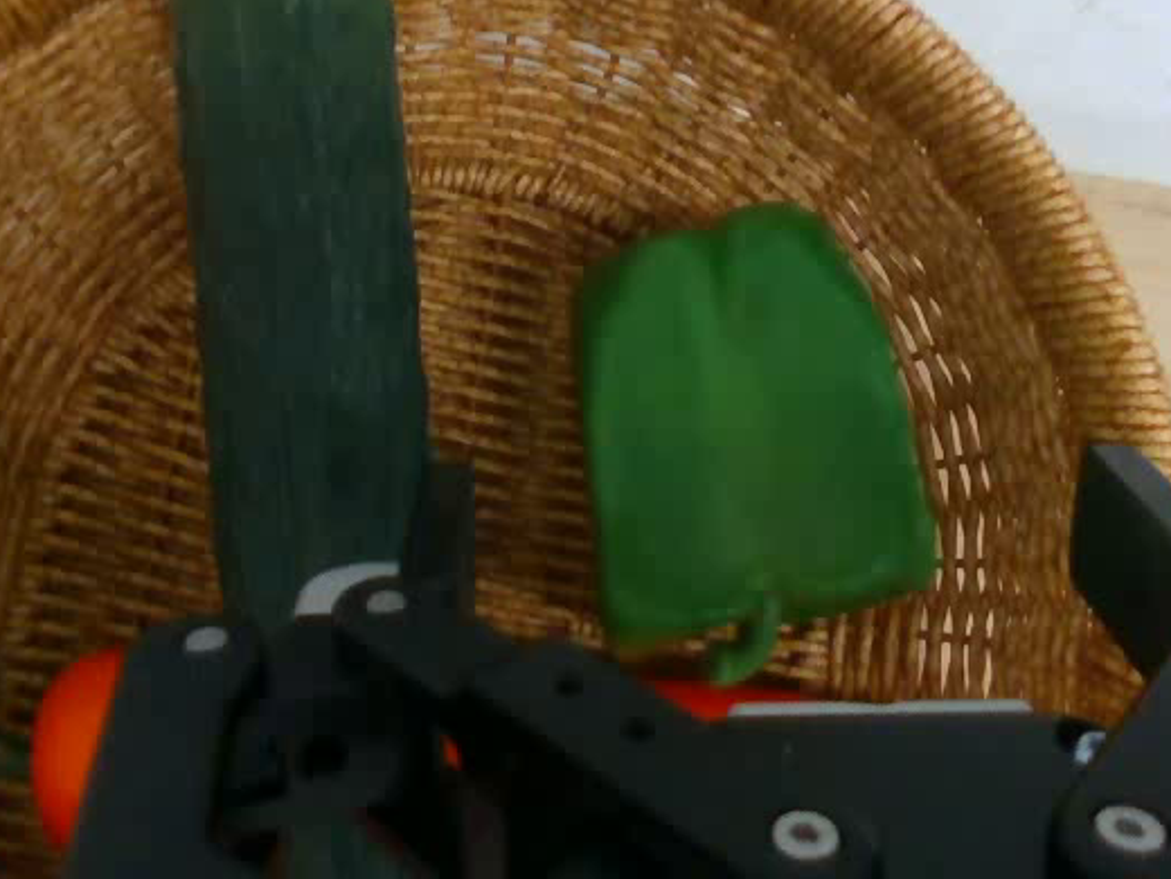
Query: Estimate the distance from the camera to the green pepper. In centimeters, please.
Result: 23.4 centimetres.
Query: What is the depth value of the red tomato located at (75,708)? In centimeters, please.
Result: 25.4 centimetres.
Query: the green pepper how wide
In centimeters, please.
Result: 5.6 centimetres.
